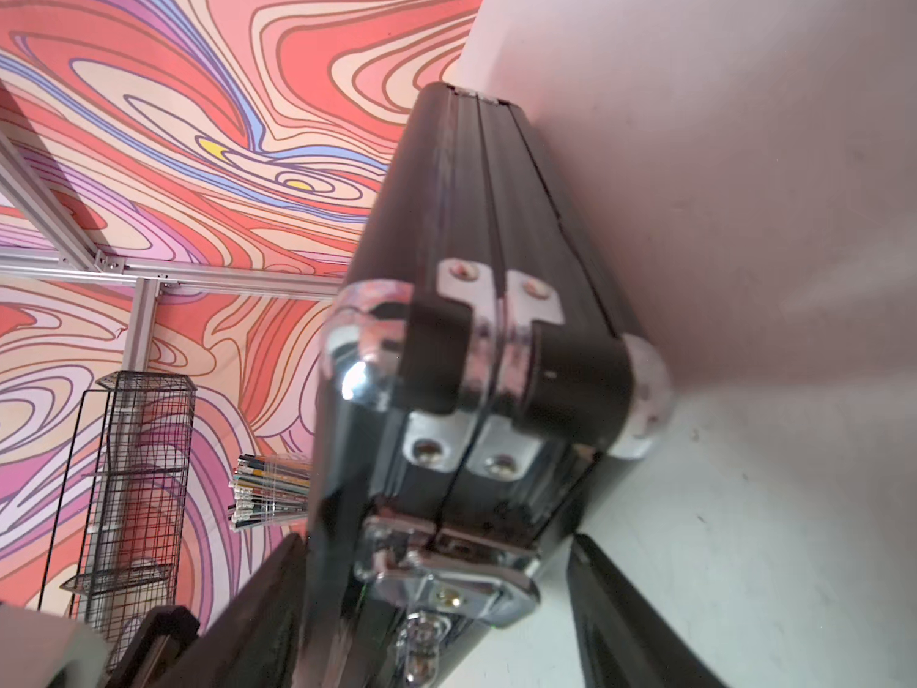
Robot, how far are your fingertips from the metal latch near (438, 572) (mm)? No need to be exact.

9 millimetres

